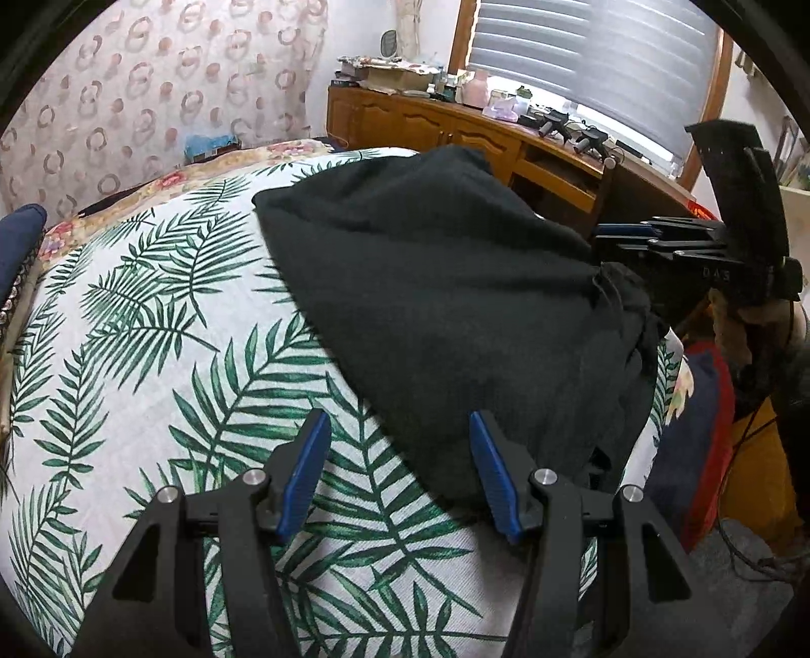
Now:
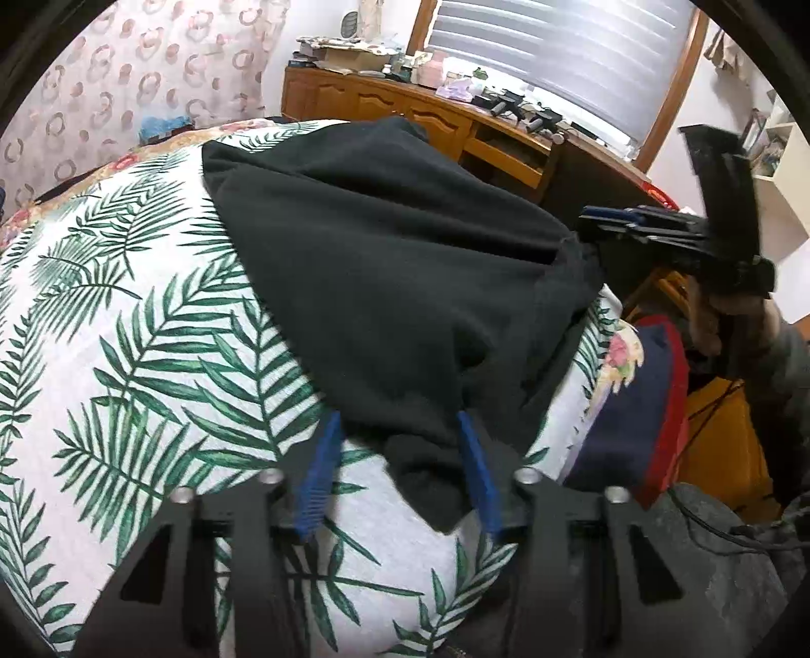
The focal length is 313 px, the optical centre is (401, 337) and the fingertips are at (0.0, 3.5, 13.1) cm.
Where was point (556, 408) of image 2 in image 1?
[630, 462]
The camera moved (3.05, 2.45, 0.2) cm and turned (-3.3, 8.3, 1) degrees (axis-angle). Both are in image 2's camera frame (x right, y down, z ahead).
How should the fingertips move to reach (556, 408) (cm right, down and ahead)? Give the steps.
Match in image 1: (630, 462)
Lens distortion: too large to triangulate
Depth by eye: about 16.2 cm
Right of the camera: about 8.9 cm
Down from the camera: about 4.1 cm
Offset = (right, down, depth) - fingertips = (8.9, 4.1, 16.2) - (0.0, 3.5, 13.1) = (8.9, 0.6, 3.1) cm
Would the fingertips close on that exact spot? no
